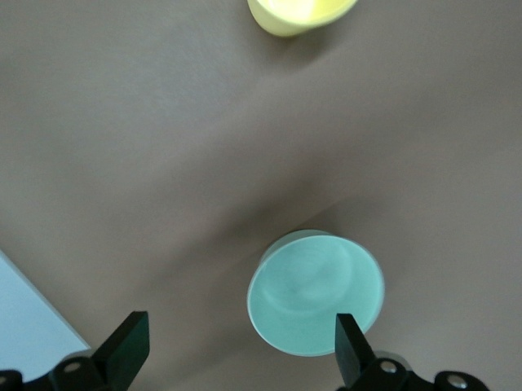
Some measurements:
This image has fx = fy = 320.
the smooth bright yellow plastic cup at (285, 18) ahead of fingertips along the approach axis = 3.2 cm
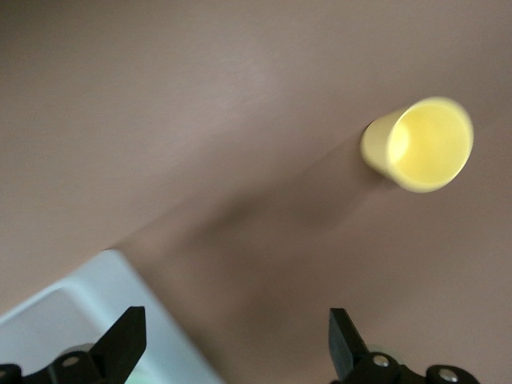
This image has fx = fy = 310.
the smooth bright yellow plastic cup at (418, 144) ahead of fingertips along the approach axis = 18.7 cm
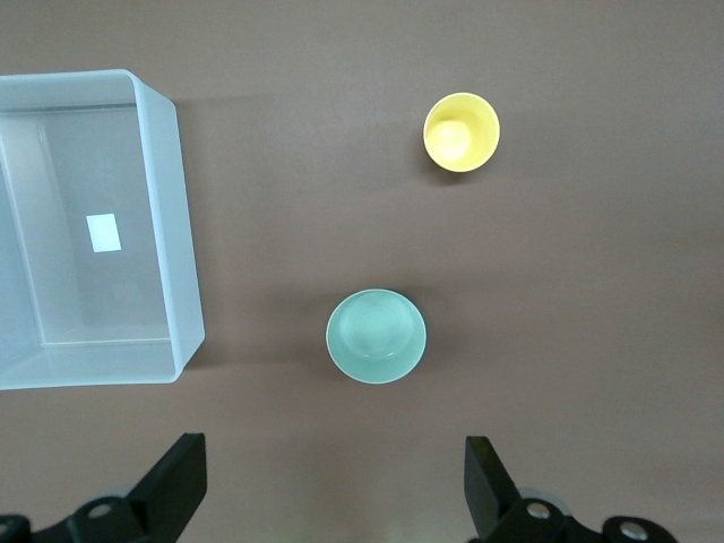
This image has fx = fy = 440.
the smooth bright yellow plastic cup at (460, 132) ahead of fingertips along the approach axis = 37.4 cm
